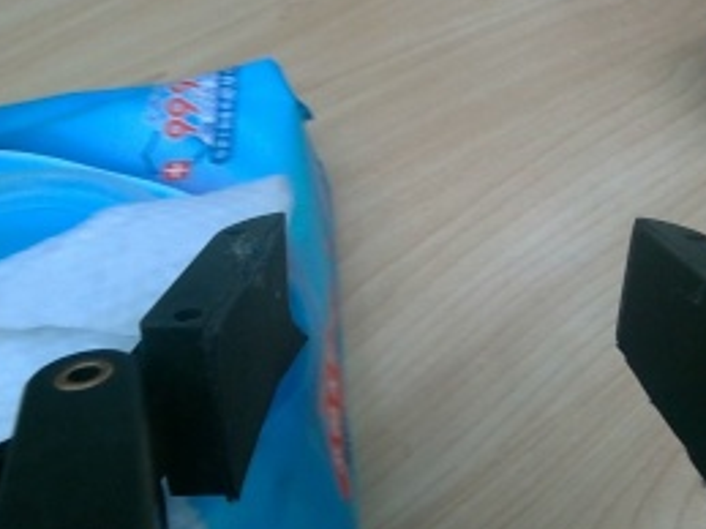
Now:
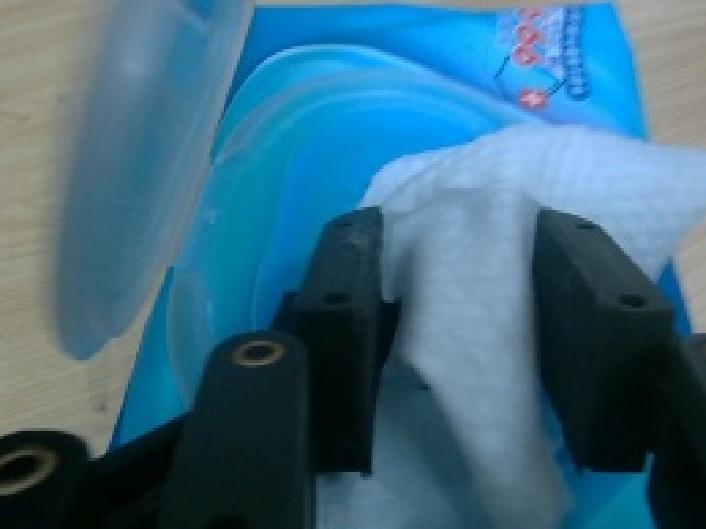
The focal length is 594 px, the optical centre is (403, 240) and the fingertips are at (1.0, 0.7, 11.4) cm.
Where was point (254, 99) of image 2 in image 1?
out of view
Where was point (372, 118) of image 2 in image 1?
out of view
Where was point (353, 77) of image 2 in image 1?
out of view
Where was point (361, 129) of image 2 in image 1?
out of view
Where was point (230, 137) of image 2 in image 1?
out of view
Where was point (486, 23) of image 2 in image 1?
[138, 101]
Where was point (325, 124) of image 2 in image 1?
out of view
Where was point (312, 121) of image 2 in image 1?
out of view
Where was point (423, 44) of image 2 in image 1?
[72, 135]
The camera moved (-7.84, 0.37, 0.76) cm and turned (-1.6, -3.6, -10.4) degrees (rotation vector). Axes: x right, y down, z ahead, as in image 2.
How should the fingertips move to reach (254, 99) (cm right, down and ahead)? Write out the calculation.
In image 1: out of view, so can't triangulate
Depth by eye: about 14.1 cm
Right of the camera = (x - centre x) * depth / focal length = (254 - 403) * 14.1 / 594 = -3.5 cm
Down from the camera = (y - centre y) * depth / focal length = (99 - 240) * 14.1 / 594 = -3.3 cm
From the fingertips = (right, down, depth) - fingertips = (-3.5, -3.3, 14.1) - (1.0, 0.7, 11.4) = (-4.5, -4.0, 2.7) cm
Between the fingers? no
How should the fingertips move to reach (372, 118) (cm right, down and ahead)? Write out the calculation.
In image 1: out of view, so can't triangulate
Depth by eye: about 13.9 cm
Right of the camera = (x - centre x) * depth / focal length = (372 - 403) * 13.9 / 594 = -0.7 cm
Down from the camera = (y - centre y) * depth / focal length = (118 - 240) * 13.9 / 594 = -2.9 cm
From the fingertips = (right, down, depth) - fingertips = (-0.7, -2.9, 13.9) - (1.0, 0.7, 11.4) = (-1.7, -3.6, 2.5) cm
Between the fingers? no
